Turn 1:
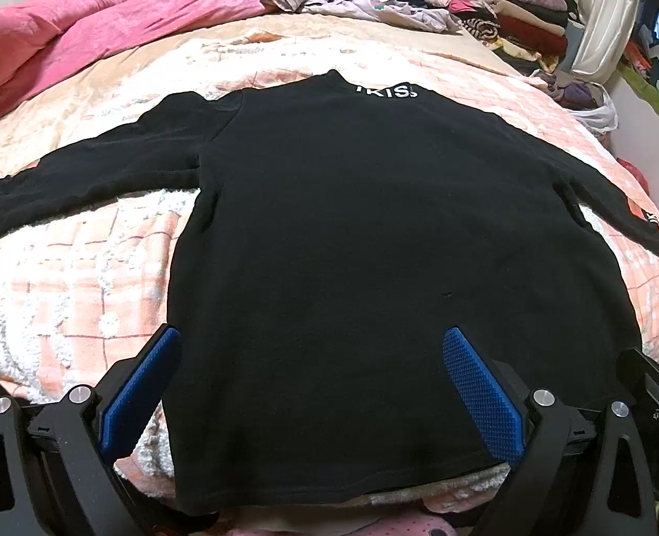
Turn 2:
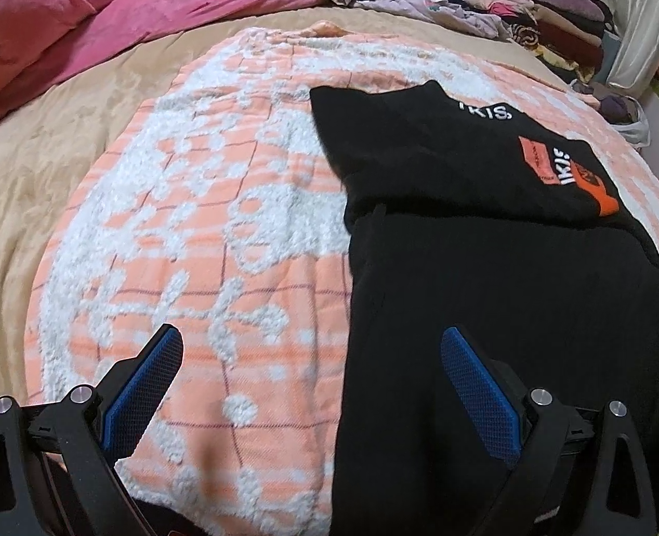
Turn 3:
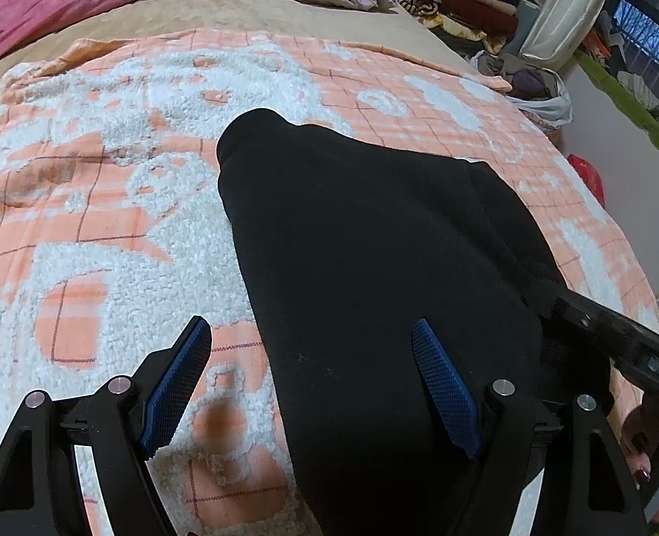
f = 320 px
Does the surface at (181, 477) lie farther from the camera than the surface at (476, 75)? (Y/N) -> N.
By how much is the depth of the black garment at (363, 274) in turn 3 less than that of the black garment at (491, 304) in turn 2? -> 47mm.
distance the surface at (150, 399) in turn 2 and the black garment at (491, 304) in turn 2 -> 187mm.
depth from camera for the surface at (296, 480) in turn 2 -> 138mm.
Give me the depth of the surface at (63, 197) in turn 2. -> 210mm.
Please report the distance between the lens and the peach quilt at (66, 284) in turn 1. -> 179mm.
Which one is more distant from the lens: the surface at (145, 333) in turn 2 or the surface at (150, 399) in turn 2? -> The surface at (145, 333) in turn 2.
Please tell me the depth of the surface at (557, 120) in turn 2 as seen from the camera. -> 415mm.
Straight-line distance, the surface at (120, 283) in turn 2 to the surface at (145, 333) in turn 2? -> 39mm.
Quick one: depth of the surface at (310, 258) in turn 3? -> 135mm.
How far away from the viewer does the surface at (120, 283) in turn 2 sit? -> 167mm.
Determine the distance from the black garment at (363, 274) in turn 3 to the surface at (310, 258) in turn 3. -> 23mm.
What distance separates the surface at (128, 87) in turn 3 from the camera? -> 237mm.
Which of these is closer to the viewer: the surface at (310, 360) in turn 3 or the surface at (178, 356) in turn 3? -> The surface at (178, 356) in turn 3.
